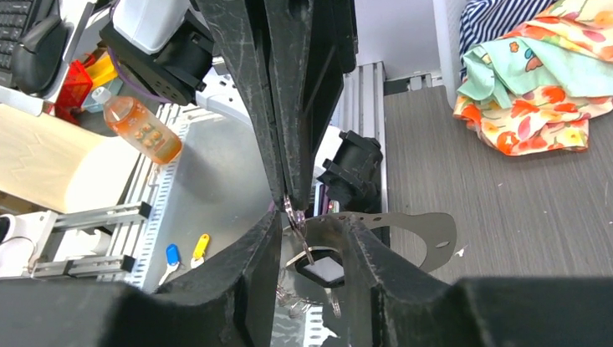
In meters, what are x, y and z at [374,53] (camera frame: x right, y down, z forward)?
(0.140, -0.246, 0.743)

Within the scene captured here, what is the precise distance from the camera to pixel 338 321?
0.515 meters

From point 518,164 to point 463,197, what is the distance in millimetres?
97

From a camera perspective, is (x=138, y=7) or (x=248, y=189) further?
(x=248, y=189)

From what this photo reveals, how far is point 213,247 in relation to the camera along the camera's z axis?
0.668 metres

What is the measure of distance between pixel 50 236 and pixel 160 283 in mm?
368

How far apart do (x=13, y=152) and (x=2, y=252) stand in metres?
0.899

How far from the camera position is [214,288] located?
7.4cm

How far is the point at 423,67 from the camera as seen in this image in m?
0.729

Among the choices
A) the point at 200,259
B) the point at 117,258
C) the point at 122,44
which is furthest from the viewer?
the point at 117,258

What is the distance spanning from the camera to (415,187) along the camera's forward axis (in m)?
0.578

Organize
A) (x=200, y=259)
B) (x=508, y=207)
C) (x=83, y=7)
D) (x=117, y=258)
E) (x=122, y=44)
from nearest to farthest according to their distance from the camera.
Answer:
(x=122, y=44) < (x=83, y=7) < (x=508, y=207) < (x=200, y=259) < (x=117, y=258)

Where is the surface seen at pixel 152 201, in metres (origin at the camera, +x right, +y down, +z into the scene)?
(-0.331, 0.061, 0.789)

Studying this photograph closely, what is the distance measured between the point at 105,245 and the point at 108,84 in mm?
2440

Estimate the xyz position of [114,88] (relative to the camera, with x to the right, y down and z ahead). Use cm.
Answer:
(-145.4, -64.9, 278.7)

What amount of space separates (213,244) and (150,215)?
0.191 metres

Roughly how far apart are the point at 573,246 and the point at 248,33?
507 millimetres

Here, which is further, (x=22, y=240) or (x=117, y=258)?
(x=22, y=240)

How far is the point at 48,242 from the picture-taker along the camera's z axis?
82.8cm

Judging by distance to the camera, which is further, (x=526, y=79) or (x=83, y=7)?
(x=526, y=79)

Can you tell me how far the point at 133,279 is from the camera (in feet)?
2.290

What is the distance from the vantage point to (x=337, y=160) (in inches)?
18.98

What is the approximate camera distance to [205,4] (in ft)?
0.445
